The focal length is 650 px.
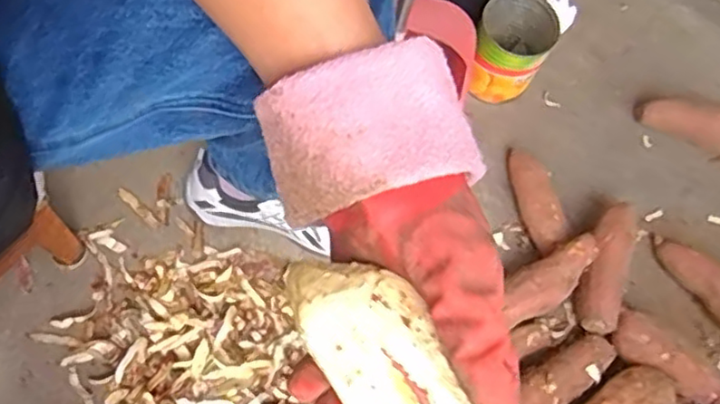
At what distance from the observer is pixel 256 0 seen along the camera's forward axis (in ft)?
1.037

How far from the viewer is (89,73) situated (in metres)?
0.406

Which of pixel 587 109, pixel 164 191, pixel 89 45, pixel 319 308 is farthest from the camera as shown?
pixel 587 109

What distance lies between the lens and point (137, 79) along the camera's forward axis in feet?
1.338

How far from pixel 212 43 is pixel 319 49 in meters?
0.100

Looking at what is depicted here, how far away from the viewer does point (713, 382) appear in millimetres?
762

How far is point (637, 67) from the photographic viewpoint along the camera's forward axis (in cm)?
99.4

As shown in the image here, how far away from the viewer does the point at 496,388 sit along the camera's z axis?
10.35 inches

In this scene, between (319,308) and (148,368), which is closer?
(319,308)

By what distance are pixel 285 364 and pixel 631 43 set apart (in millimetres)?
700

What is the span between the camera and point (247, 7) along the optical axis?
32.1 centimetres

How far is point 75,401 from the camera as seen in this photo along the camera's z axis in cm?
72.0

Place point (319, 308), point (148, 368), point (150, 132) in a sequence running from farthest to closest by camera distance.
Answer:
point (148, 368)
point (150, 132)
point (319, 308)

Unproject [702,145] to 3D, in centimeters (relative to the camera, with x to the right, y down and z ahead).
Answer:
(46.4, -7.5, 92.3)

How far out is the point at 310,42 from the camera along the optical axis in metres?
0.316

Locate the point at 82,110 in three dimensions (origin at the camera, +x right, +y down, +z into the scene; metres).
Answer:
(-0.184, -0.060, 0.422)

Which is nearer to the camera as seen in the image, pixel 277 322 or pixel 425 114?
pixel 425 114

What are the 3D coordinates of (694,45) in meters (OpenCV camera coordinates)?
(0.497, -0.232, 1.022)

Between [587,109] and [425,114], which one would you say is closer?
[425,114]

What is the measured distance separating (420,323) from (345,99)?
0.107 meters

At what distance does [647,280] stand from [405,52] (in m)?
0.675

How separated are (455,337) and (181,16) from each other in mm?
248

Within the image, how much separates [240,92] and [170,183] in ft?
1.494
